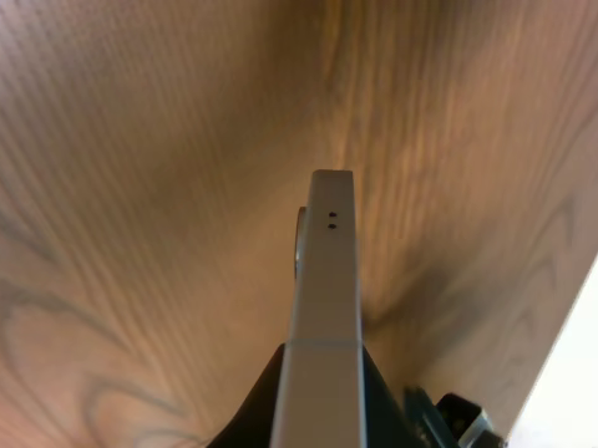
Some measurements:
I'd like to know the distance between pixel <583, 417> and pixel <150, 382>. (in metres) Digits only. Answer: 0.699
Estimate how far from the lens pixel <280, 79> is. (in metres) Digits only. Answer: 0.223
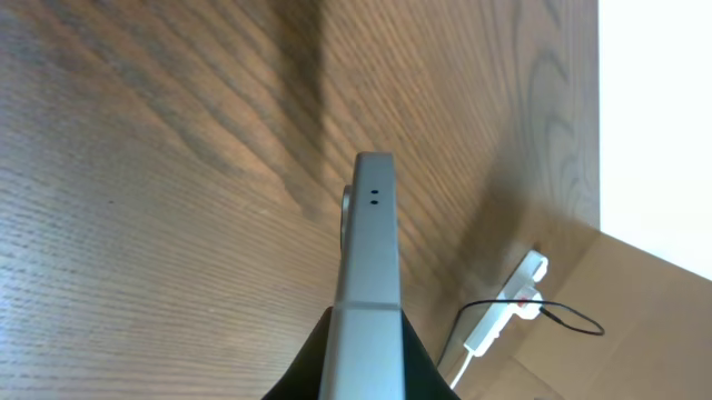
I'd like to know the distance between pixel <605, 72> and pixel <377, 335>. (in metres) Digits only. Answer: 0.531
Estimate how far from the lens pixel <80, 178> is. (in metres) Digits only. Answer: 0.152
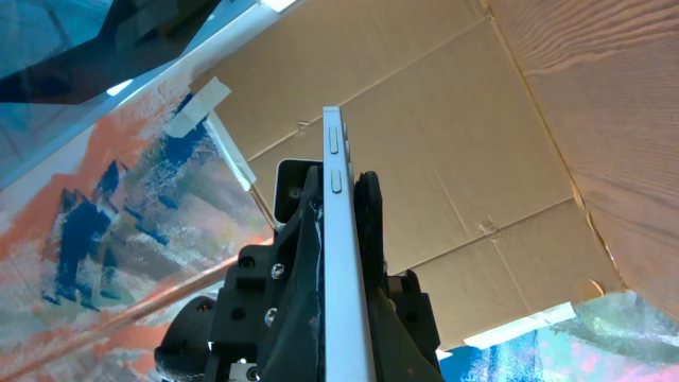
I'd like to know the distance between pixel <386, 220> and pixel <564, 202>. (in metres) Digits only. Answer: 0.350
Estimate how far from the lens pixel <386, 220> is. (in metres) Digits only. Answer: 0.752
